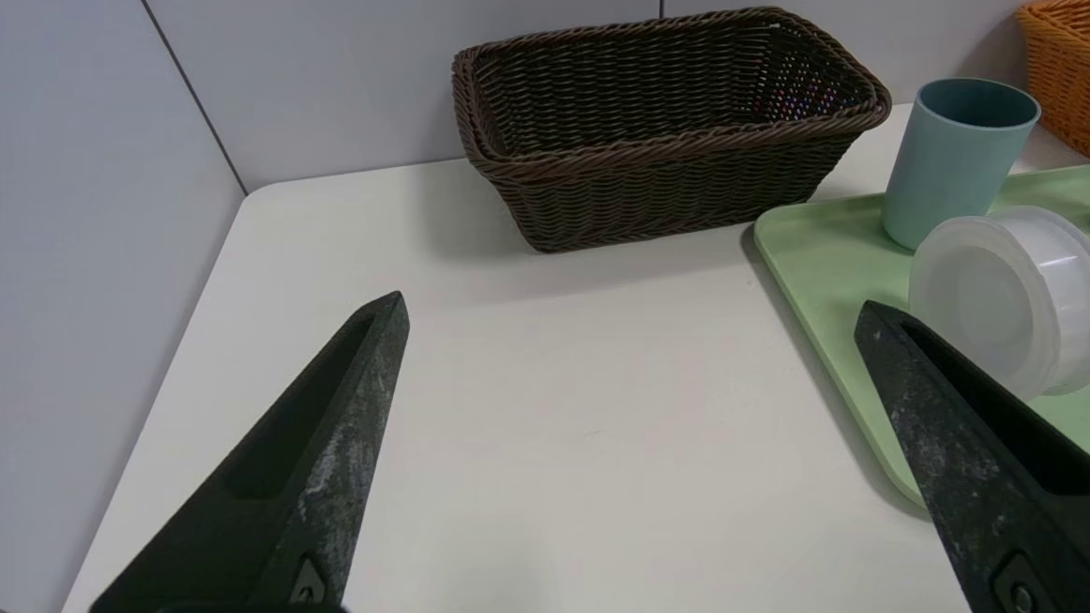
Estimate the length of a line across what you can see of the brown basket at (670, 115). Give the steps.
Actual span ≈ 28.9 cm
Opposite edges: (466, 154), (887, 93)
Apparent span = √((887 − 466)² + (154 − 93)²) = 425 px
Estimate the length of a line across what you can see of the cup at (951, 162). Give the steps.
Actual span ≈ 7.0 cm
Opposite edges: (903, 137), (1000, 188)
Apparent span = √((1000 − 903)² + (188 − 137)²) = 110 px
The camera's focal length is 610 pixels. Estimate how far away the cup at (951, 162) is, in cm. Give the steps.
Depth = focal length × actual span ÷ apparent span = 610 × 7.0 ÷ 110 = 38.8 cm
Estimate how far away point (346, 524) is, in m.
0.088
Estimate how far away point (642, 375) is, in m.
0.380
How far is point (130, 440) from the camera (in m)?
0.371
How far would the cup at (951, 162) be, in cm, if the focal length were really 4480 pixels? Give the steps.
Depth = focal length × actual span ÷ apparent span = 4480 × 7.0 ÷ 110 = 285.1 cm
